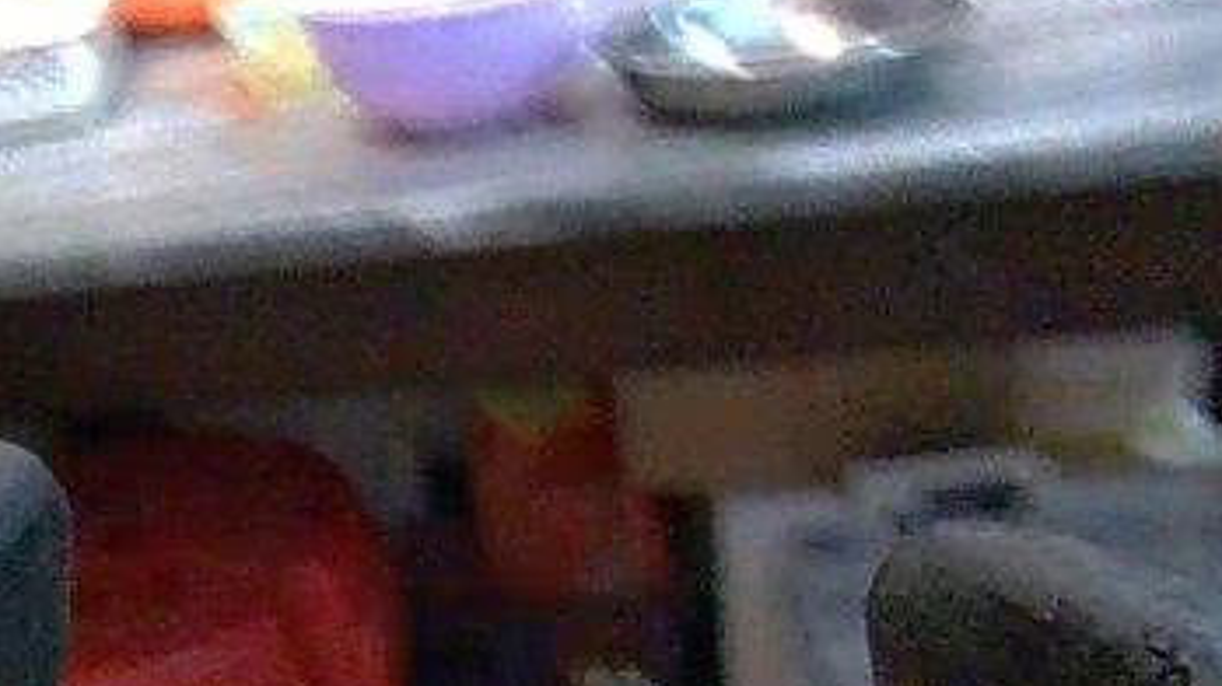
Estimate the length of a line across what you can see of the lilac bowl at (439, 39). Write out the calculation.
Real size ≈ 11.5 cm
Edge pixels: (323, 59), (589, 15)
Apparent size = √((589 − 323)² + (59 − 15)²) = 270 px
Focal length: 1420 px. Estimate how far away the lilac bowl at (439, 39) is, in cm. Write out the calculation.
Depth = focal length × real size ÷ apparent size = 1420 × 11.5 ÷ 270 = 60.5 cm
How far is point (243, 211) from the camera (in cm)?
58.9
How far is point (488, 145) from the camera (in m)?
0.61
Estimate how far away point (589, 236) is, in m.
0.56
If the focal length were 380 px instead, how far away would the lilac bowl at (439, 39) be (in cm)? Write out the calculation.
Depth = focal length × real size ÷ apparent size = 380 × 11.5 ÷ 270 = 16.2 cm
